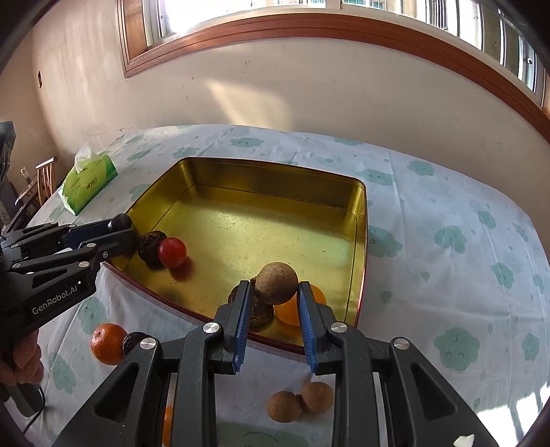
> i need the depth for the point at x=181, y=97
I need it in centimeters. Round it. Don't use digits.
fifty-five centimetres
> i need the depth for the point at x=205, y=92
I need it in centimeters. Round it. Don't use digits.
fifty-two centimetres
> i need the depth for the point at x=441, y=262
I need it in centimeters. Round it. Don't use digits.
eighteen centimetres
> i need the depth for the point at x=221, y=218
I need it in centimeters. Round it. Don't use digits.
twenty-four centimetres
> i need the depth for the point at x=364, y=306
I need it in centimeters. Round it. Don't use digits.
seventeen centimetres
> i need the depth for the point at x=397, y=289
I need it in centimeters. Round it. Don't use digits.
seventeen centimetres
